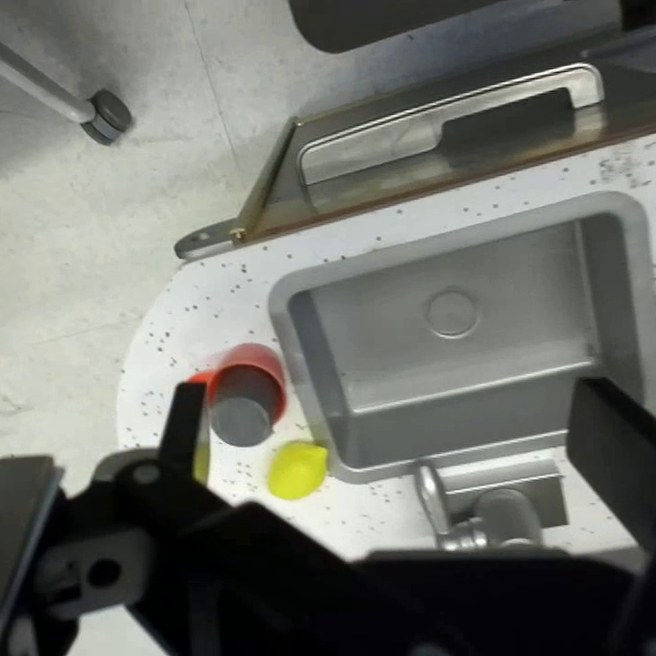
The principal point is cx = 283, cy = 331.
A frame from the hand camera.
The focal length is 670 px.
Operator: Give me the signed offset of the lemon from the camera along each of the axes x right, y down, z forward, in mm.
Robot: (14, 107, 502)
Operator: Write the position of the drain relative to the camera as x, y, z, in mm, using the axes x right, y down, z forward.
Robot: (136, -12, 530)
